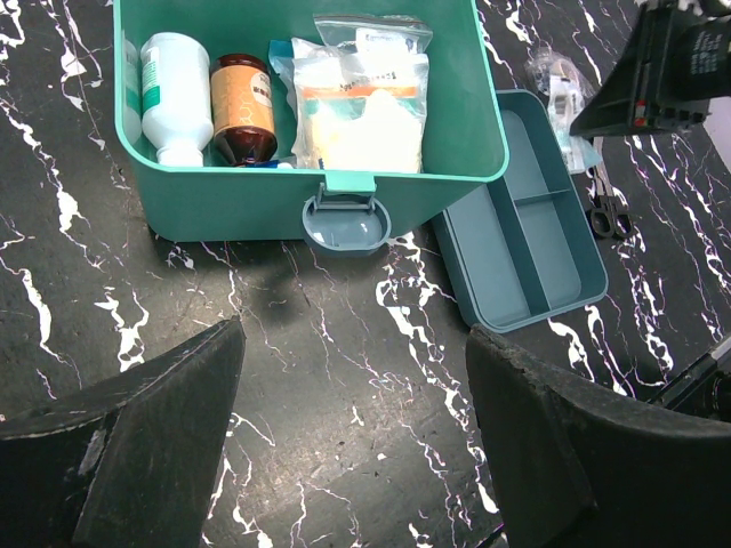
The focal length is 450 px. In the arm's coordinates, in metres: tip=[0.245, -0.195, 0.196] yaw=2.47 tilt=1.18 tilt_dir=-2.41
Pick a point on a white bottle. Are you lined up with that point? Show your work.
White bottle: at (176, 85)
Spot straight below the gripper: (257, 370)
Gap right in the image ≈ -0.073 m
Gap up in the image ≈ 0.178 m
Image right, in the arm's axes = (cos(yaw), sin(yaw)) = (cos(2.47), sin(2.47)) = (-0.783, 0.622)
Image up, in the arm's axes = (-sin(yaw), cos(yaw)) = (-0.622, -0.783)
Move = gap right × image right + gap up × image up = -0.073 × (-0.783, 0.622) + 0.178 × (-0.622, -0.783) = (-0.054, -0.185) m
Goal = tip + move = (0.245, -0.195) + (-0.054, -0.185) = (0.191, -0.380) m
Distance to move = √((-0.054)² + (-0.185)²) = 0.193 m
Lined up (within 0.02 m)? 0.193 ≥ 0.02, so no
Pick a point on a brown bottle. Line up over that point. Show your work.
Brown bottle: at (244, 139)
Spot straight below the gripper: (257, 370)
Gap right in the image ≈ -0.026 m
Gap up in the image ≈ 0.150 m
Image right, in the arm's axes = (cos(yaw), sin(yaw)) = (cos(2.47), sin(2.47)) = (-0.783, 0.622)
Image up, in the arm's axes = (-sin(yaw), cos(yaw)) = (-0.622, -0.783)
Move = gap right × image right + gap up × image up = -0.026 × (-0.783, 0.622) + 0.150 × (-0.622, -0.783) = (-0.073, -0.134) m
Goal = tip + move = (0.245, -0.195) + (-0.073, -0.134) = (0.172, -0.329) m
Distance to move = √((-0.073)² + (-0.134)²) = 0.153 m
Lined up already (within 0.02 m)? 0.153 ≥ 0.02, so no
